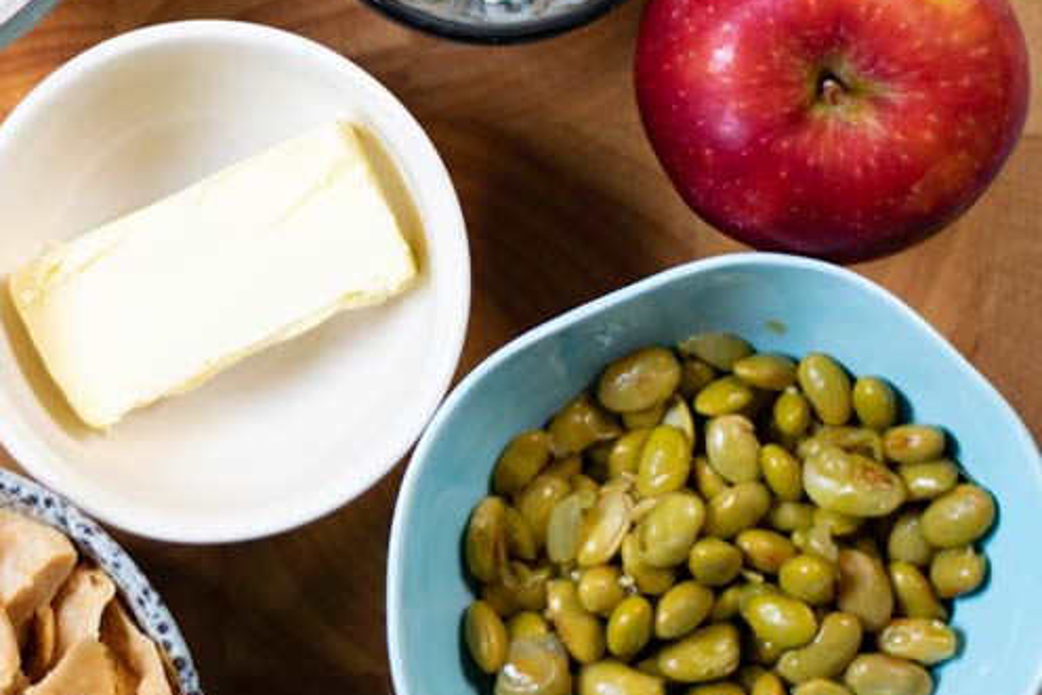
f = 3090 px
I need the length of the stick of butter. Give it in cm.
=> 7.7
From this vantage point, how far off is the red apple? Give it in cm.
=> 62.9
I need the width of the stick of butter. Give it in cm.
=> 3.6
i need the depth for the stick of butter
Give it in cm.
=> 63.3
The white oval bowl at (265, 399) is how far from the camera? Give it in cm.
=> 65.9
